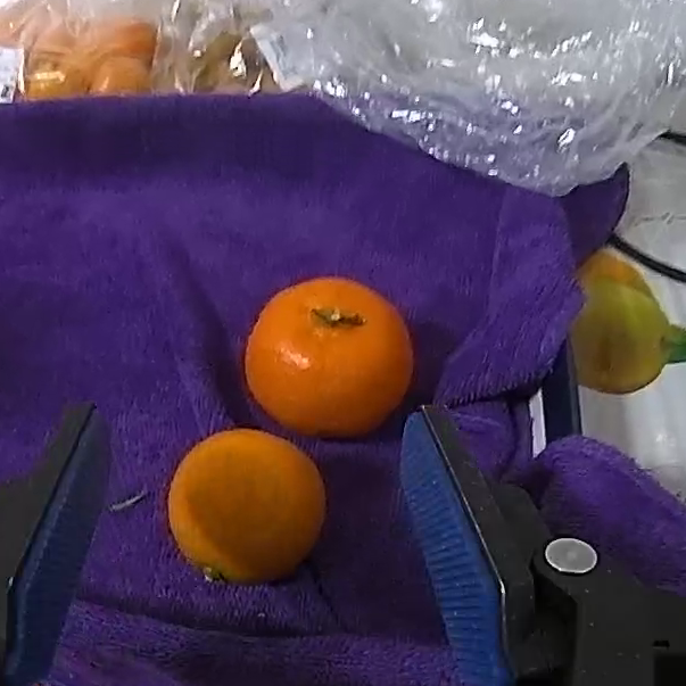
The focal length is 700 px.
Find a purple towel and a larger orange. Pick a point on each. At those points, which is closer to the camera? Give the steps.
Purple towel: pixel (130, 264), depth ≈ 24.8 cm
Larger orange: pixel (331, 357), depth ≈ 16.3 cm
Depths: 16.3 < 24.8
Closer: larger orange
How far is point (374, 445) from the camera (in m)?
0.17
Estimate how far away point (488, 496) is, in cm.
8.2
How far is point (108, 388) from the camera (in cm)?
20.3
